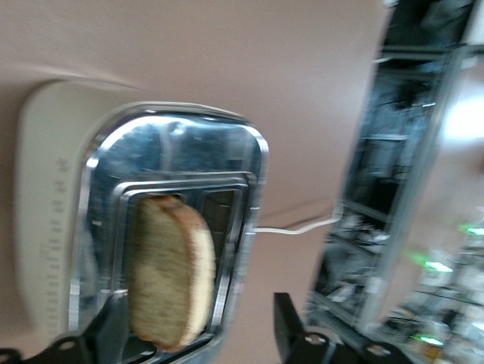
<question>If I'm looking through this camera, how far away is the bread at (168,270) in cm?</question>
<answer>20 cm.</answer>
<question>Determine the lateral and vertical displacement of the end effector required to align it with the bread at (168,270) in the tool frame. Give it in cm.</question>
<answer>2 cm left, then 0 cm up.</answer>
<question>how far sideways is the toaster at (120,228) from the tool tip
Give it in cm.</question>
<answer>5 cm left.</answer>
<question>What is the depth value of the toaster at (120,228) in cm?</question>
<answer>19 cm.</answer>
